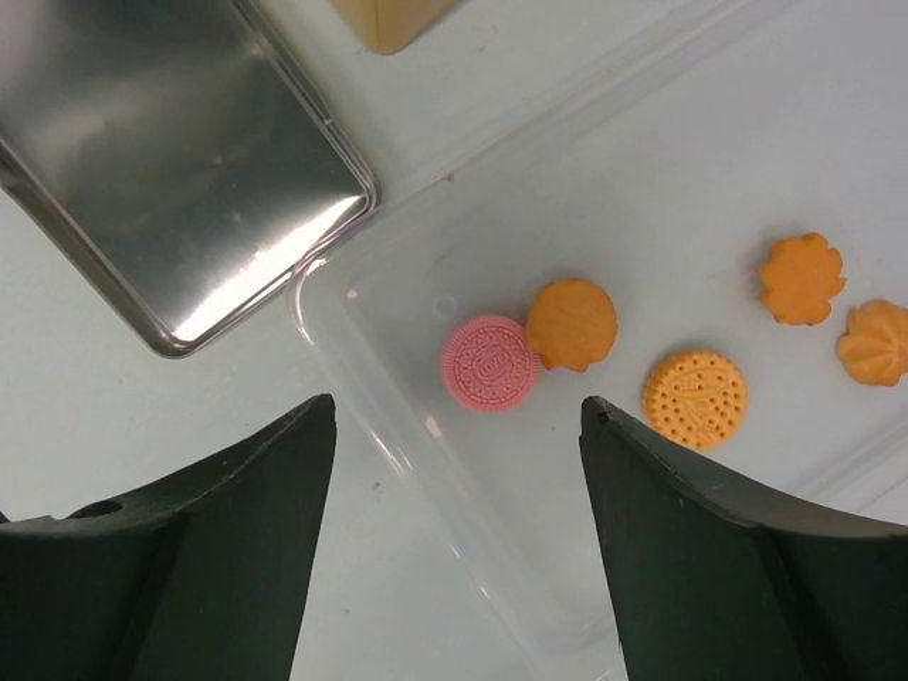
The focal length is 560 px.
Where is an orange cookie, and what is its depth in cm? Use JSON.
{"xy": [695, 396], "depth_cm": 25.8}
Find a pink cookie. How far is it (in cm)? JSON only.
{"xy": [490, 368], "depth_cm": 25.1}
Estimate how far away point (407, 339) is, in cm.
25.3
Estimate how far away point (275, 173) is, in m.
0.238
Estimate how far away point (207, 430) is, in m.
0.248
